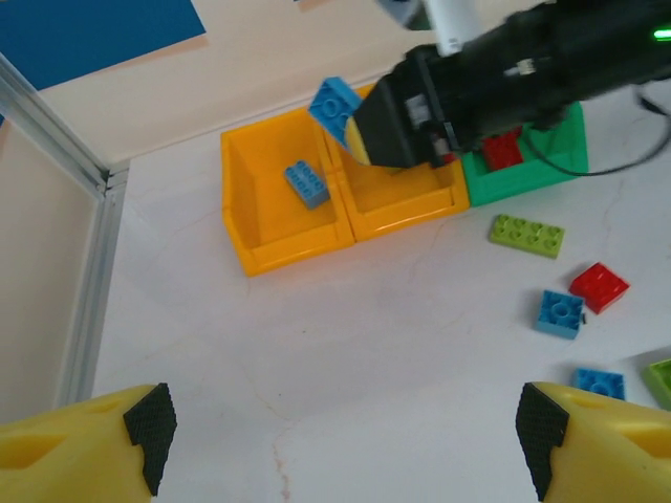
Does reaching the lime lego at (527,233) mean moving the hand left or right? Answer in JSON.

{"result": "right"}

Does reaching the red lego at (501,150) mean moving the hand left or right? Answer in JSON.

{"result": "right"}

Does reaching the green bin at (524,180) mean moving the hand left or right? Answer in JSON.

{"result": "right"}

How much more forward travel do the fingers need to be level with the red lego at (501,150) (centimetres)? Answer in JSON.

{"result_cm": 38.1}

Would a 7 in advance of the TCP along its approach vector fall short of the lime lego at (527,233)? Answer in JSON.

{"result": true}

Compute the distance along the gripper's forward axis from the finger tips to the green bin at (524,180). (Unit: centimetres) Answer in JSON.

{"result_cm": 32.8}

